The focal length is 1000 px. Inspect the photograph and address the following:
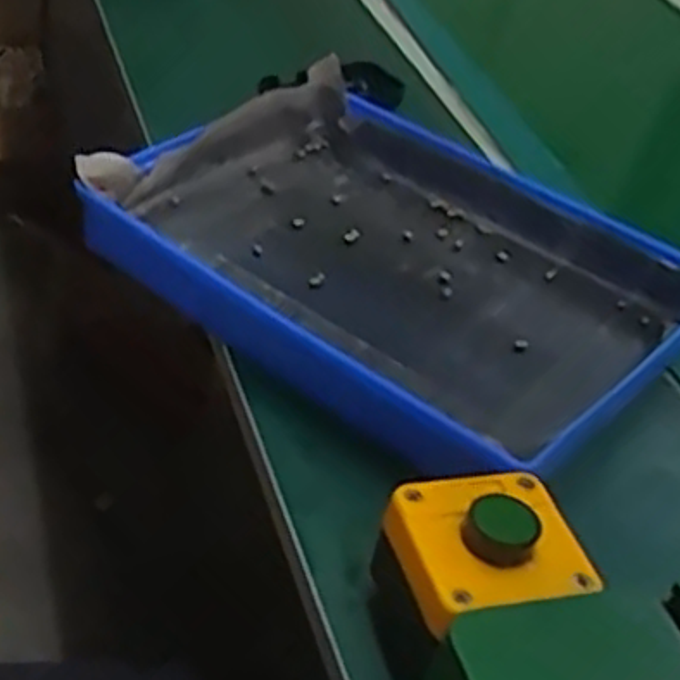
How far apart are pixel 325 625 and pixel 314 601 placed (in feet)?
0.044

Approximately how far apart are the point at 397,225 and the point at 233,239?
0.377 feet

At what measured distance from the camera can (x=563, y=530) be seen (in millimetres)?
413

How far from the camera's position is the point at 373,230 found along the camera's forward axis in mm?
671

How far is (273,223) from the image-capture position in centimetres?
65.8

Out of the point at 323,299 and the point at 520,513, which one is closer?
the point at 520,513

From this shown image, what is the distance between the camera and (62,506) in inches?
56.21

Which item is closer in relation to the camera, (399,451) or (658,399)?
(399,451)

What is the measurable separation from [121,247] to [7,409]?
1010 millimetres

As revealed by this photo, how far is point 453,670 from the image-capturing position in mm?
350

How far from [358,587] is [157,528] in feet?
3.158

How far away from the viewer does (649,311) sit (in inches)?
25.20

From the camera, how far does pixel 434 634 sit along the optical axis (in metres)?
0.378

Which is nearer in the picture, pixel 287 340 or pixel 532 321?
pixel 287 340

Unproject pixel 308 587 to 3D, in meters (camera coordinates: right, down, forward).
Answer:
(-0.015, 0.114, 0.447)

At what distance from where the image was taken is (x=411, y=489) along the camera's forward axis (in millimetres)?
414

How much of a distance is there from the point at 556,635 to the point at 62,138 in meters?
1.610

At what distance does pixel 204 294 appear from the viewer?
0.558m

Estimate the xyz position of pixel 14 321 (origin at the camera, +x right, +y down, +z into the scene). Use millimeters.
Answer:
(-534, -29, 1593)

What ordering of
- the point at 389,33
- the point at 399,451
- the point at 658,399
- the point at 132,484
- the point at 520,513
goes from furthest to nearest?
1. the point at 132,484
2. the point at 389,33
3. the point at 658,399
4. the point at 399,451
5. the point at 520,513

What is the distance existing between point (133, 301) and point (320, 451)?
1029 mm

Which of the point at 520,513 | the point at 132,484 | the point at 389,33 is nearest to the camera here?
the point at 520,513

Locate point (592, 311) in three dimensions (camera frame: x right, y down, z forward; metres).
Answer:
(0.153, -0.014, 0.648)
